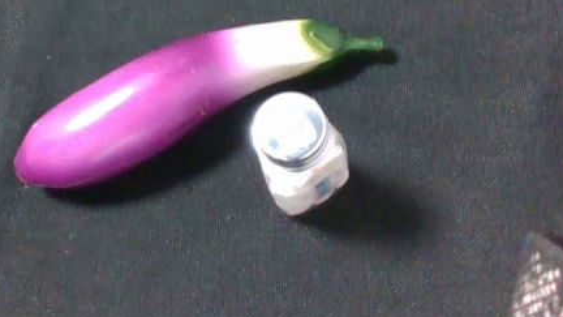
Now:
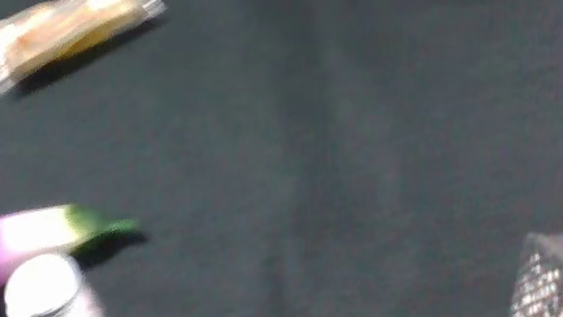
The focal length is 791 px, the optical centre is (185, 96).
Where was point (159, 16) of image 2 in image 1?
out of view
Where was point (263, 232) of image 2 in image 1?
[543, 59]
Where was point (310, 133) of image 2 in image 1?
out of view
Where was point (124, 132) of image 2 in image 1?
out of view
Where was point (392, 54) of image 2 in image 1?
out of view
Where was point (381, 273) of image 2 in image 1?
out of view
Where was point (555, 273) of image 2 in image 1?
on the gripper
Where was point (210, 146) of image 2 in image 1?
out of view
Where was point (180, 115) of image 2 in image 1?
out of view
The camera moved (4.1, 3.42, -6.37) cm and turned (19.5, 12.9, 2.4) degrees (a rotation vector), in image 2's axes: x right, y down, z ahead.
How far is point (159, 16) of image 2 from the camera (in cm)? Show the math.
Match in image 1: out of view, so can't triangulate
Depth: about 60.0 cm
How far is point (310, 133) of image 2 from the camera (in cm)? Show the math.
Match in image 1: out of view, so can't triangulate
Depth: about 52.5 cm
